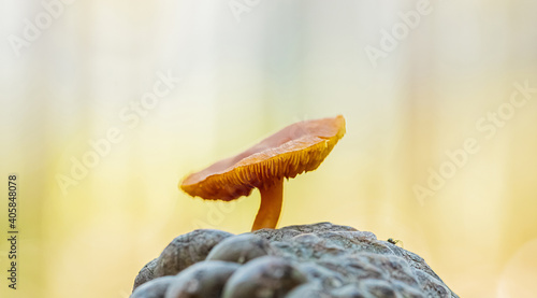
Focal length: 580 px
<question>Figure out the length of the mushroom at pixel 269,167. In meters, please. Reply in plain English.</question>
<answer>The overall length of the mushroom at pixel 269,167 works out to 0.030 m.</answer>
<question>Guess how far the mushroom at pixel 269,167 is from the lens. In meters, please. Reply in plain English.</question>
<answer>From the lens, the mushroom at pixel 269,167 is about 0.100 m away.</answer>
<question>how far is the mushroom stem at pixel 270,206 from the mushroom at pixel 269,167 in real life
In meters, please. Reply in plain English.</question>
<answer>A straight line from the mushroom at pixel 269,167 to the mushroom stem at pixel 270,206 would be 0.011 m long.</answer>
